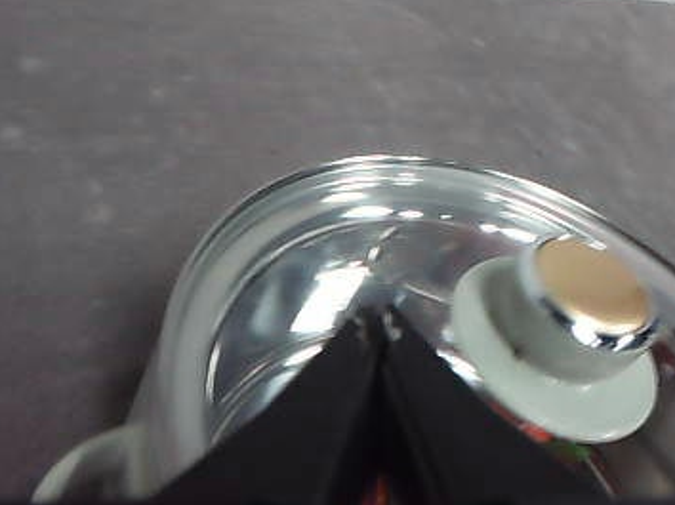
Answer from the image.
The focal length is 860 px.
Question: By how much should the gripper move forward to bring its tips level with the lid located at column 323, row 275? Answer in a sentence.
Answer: The gripper's remaining advance to be level with the lid located at column 323, row 275 is 19.1 cm.

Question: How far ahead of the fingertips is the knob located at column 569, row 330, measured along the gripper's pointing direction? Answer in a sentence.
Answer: The approach-axis offset between the TCP and the knob located at column 569, row 330 is 9.8 cm.

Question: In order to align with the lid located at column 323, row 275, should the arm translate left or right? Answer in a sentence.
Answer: Relative to the gripper, the lid located at column 323, row 275 is on the left.

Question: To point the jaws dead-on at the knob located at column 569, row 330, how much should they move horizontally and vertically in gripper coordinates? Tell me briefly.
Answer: You'd move 5.4 cm to the right and 6.0 cm down.

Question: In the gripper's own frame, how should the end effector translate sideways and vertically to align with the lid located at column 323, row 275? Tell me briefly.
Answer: It's 2.1 cm to the left and 9.2 cm down.

